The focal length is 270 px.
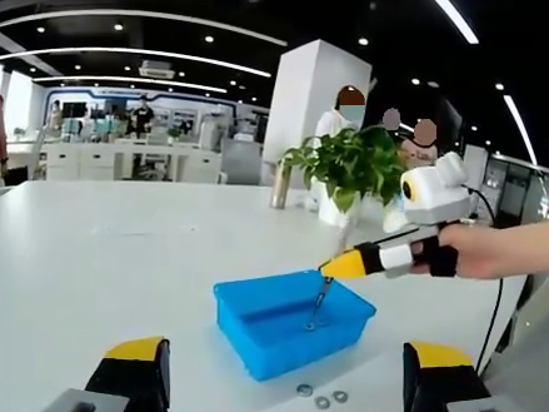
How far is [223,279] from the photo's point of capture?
0.42m

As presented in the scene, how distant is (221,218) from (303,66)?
2815 mm

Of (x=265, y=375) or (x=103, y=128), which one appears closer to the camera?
(x=265, y=375)

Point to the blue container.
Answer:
(248,322)

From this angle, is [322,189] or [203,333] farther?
[322,189]

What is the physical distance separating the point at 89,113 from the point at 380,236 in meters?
5.38

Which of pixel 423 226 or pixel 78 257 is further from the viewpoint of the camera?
pixel 78 257

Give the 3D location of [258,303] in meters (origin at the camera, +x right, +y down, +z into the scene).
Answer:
(-0.022, 0.128, 0.331)

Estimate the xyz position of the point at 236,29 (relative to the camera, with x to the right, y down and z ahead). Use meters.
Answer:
(-0.534, -2.359, 2.942)

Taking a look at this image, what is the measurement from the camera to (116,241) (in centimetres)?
47.0

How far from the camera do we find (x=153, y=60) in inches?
163.45

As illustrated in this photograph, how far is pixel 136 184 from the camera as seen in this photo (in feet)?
3.12

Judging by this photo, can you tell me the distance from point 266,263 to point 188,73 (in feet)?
16.73

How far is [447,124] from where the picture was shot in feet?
5.40

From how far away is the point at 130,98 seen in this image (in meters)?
4.31

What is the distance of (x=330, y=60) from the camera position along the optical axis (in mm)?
2747

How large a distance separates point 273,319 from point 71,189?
857mm

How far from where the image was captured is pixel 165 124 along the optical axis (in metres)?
4.63
